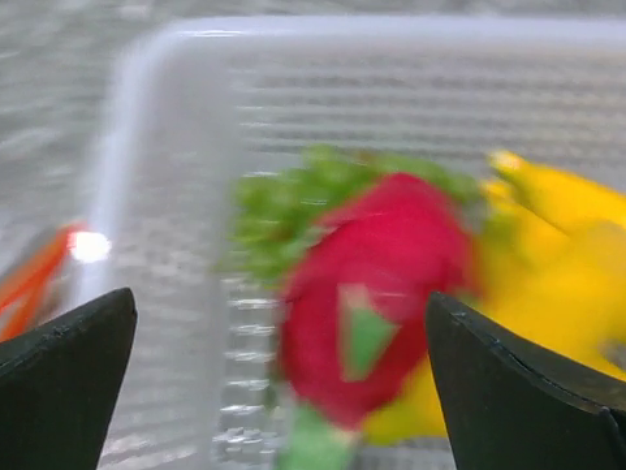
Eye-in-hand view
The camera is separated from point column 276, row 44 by 0.246 m.
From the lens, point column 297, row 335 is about 0.221 m away.
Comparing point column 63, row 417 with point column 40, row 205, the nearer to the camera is point column 63, row 417.
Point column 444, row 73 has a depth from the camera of 0.255 m.
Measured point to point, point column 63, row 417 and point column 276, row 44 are 0.195 m apart.
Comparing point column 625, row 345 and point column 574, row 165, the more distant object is point column 574, row 165.
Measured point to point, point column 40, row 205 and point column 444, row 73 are 0.269 m apart.
